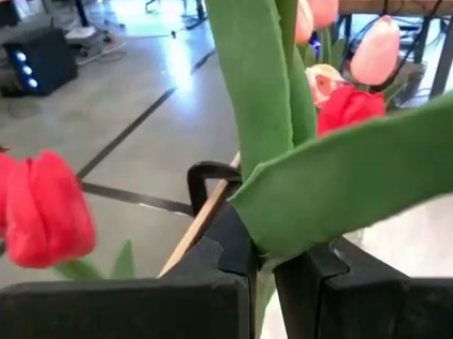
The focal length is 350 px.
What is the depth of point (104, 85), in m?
3.191
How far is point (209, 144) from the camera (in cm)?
222.5
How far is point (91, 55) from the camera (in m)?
3.837
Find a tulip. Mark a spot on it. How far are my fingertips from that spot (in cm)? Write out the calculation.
Where the fingertips would meet: pixel (263, 210), depth ≈ 11.0 cm
Tulip: pixel (374, 61), depth ≈ 24.6 cm
Ahead = object depth − fingertip depth = 24.6 − 11.0 = 13.6 cm
Right of the fingertips ≈ 9.1 cm
Down from the fingertips ≈ -8.1 cm
Distance = √(ahead² + right² + down²) = √(13.6² + 9.1² + (-8.1)²) = 18.3 cm
